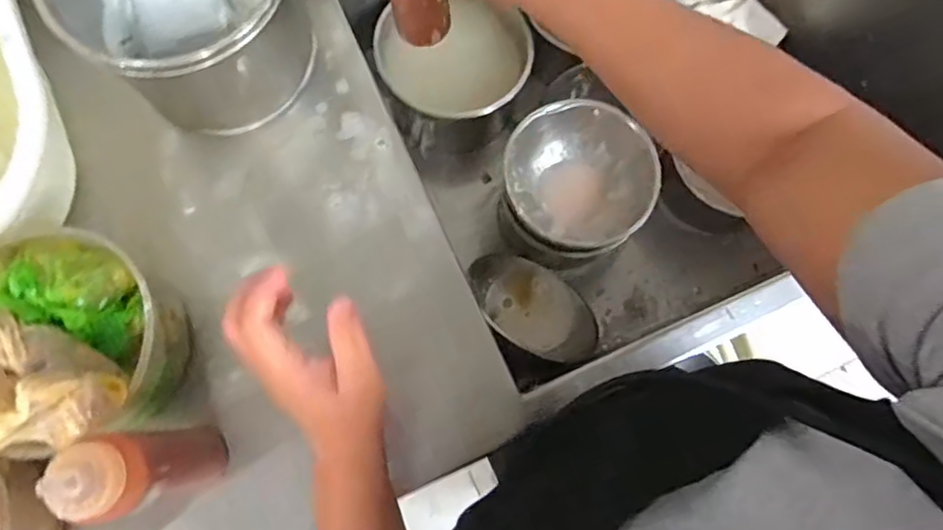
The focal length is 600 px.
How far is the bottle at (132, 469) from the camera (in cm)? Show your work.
Endpoints: (45, 505), (219, 430)
True size: about 12.2 cm
Size in the image = sqrt((219 - 45)^2 + (505 - 430)^2) = 189 px
Distance = focal length * true size / size in the image = 600 * 12.2 / 189 = 38.7 cm
